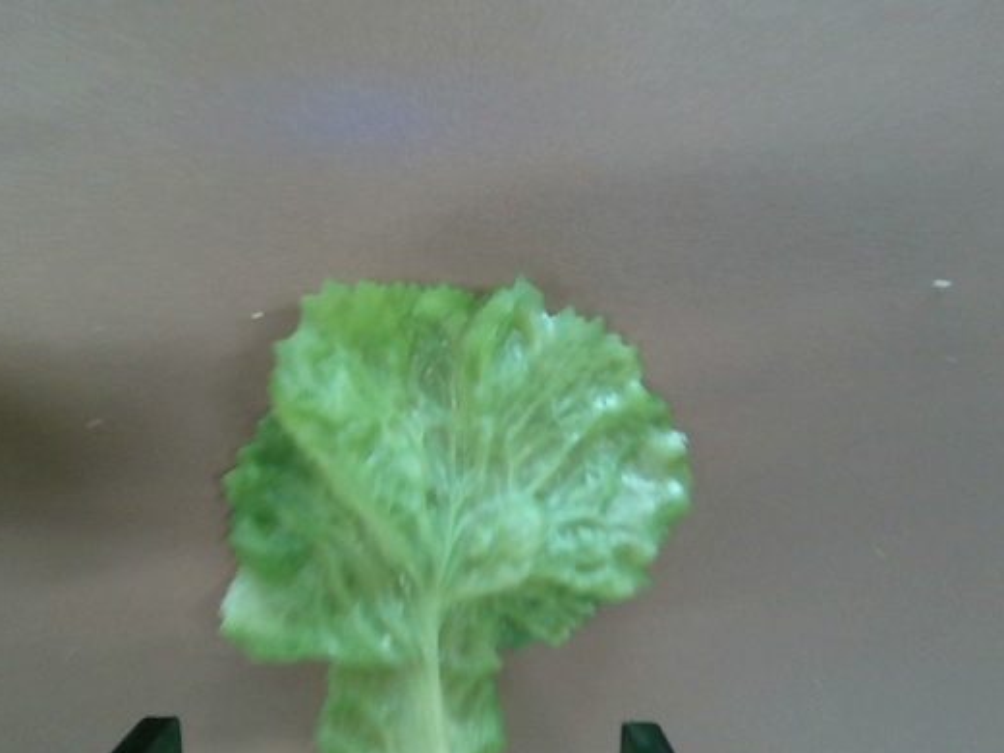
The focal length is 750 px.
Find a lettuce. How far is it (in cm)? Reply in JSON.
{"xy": [458, 477], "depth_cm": 17.6}
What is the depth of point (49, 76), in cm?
15.4
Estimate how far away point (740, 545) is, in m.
0.215
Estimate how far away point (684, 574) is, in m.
0.217
